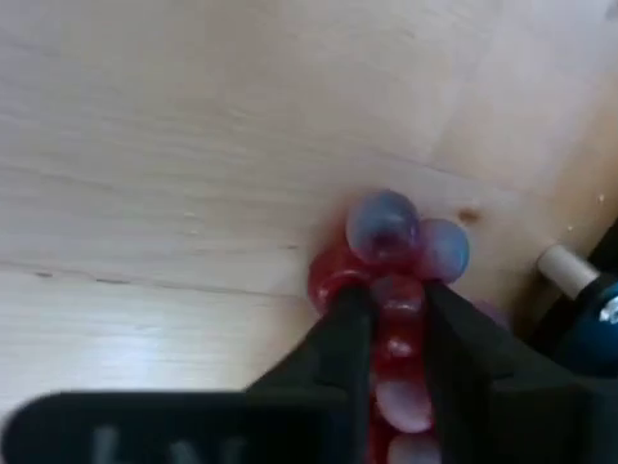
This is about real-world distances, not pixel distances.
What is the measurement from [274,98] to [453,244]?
0.192 ft

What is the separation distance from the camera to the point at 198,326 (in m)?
0.120

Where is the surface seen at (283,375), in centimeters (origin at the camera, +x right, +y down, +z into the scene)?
(-0.4, 2.1, 6.2)

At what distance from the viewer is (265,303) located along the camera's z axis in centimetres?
12.1

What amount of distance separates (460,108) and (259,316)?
0.079m

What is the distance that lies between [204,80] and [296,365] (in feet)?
0.194

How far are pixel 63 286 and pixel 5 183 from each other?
0.090ft

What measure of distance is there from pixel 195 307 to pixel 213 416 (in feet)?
0.271

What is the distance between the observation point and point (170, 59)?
3.31 inches

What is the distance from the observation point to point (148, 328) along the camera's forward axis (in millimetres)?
116

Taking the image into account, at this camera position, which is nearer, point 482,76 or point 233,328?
point 482,76

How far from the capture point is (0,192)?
91 millimetres

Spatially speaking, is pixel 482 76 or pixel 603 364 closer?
pixel 482 76

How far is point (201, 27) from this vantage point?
0.270 ft

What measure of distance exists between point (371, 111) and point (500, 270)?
2.91 inches

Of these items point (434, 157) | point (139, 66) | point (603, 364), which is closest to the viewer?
point (139, 66)

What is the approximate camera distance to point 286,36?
0.086 metres

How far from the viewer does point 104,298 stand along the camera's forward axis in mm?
109

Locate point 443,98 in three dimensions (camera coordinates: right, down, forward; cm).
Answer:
(3.3, -3.2, 9.9)

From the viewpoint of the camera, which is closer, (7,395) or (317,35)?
(317,35)

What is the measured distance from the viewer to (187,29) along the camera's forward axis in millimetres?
82

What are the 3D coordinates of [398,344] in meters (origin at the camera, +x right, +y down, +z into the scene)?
(0.022, 0.027, 0.099)

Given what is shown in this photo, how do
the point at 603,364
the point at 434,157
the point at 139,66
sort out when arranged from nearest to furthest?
the point at 139,66, the point at 434,157, the point at 603,364
